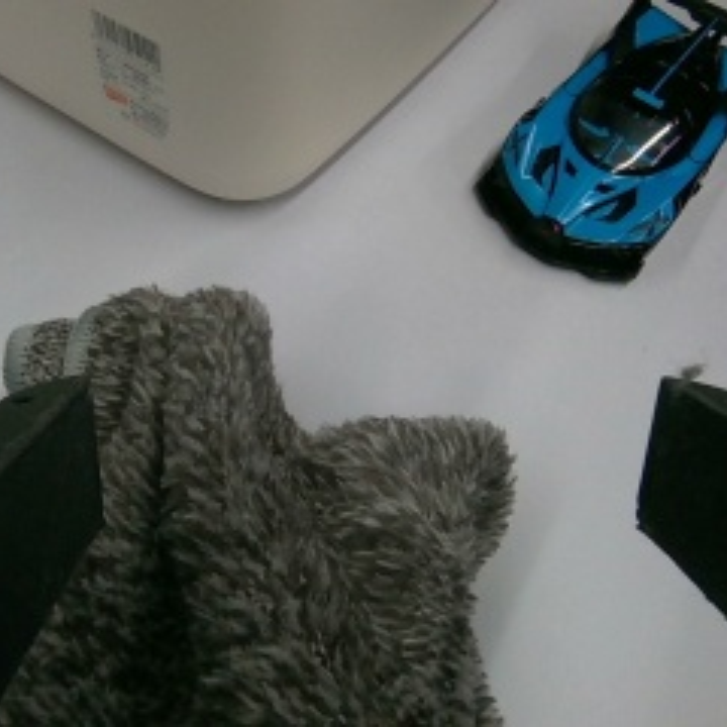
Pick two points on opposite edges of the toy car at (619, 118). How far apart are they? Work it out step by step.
Actual size ≈ 6.3 cm
Opposite edges: (568, 82), (701, 177)
Size in the image = √((701 - 568)² + (177 - 82)²) = 163 px
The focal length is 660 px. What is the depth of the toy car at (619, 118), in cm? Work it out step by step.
Distance = focal length · actual size / size in the image = 660 · 6.3 / 163 = 25.5 cm
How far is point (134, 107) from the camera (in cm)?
21.2
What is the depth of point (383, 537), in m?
0.118
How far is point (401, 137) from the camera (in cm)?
26.7
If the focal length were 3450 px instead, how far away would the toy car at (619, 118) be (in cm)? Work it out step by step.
Distance = focal length · actual size / size in the image = 3450 · 6.3 / 163 = 133.3 cm
